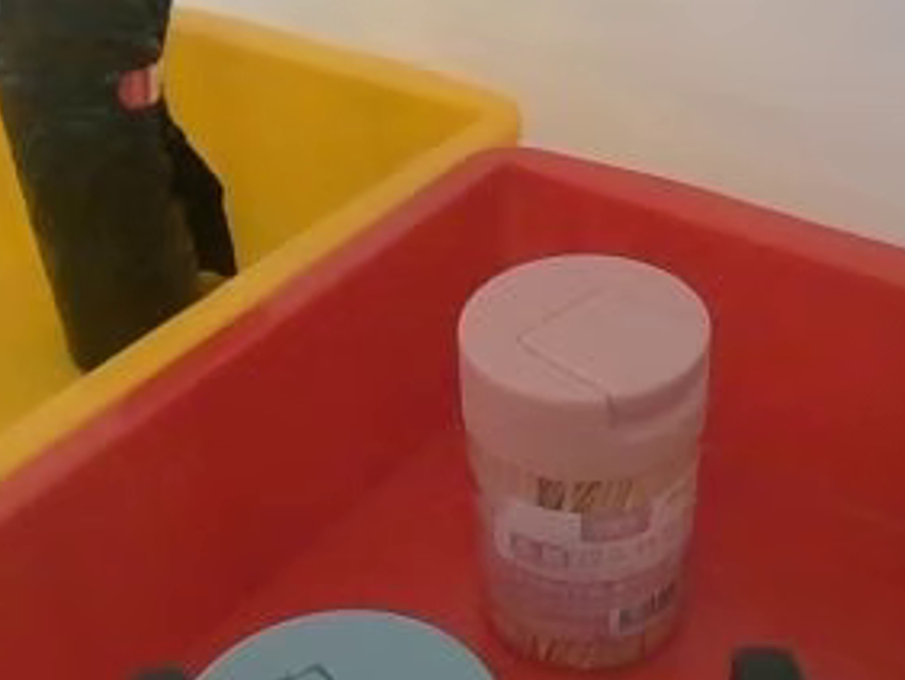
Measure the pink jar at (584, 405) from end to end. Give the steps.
Actual span ≈ 9.0 cm
Endpoints: (584, 255), (584, 668)
Span in the image = 668 - 255 = 413 px
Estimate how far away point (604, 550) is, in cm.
25.3
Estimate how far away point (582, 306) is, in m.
0.25
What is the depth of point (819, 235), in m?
0.29
